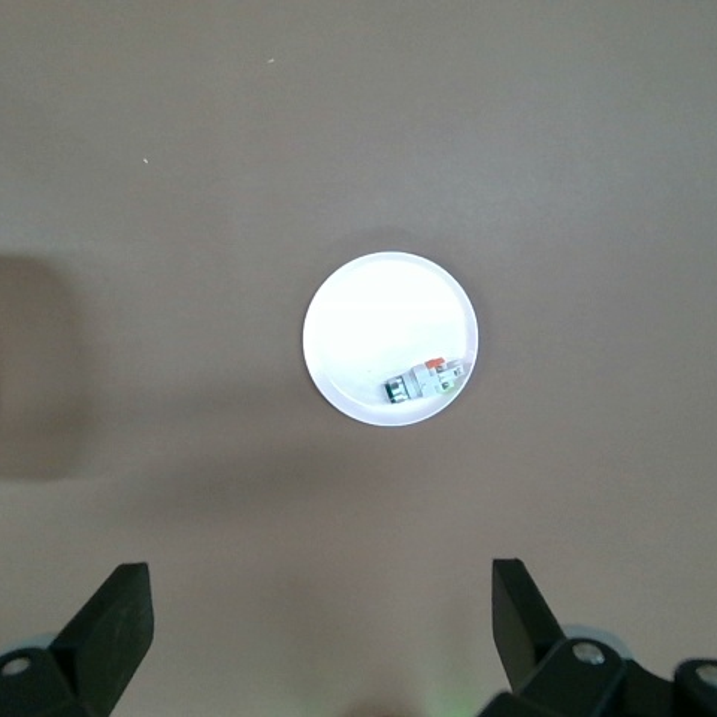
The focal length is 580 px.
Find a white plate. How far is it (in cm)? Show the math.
Location: (389, 312)
Endpoints: (303, 339), (477, 339)
Apparent size = 477 - 303 = 174 px
Real size ≈ 18.4 cm
Distance = focal length * real size / apparent size = 580 * 18.4 / 174 = 61.3 cm
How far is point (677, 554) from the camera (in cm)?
65.2
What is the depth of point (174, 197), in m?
0.61
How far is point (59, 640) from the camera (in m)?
0.12
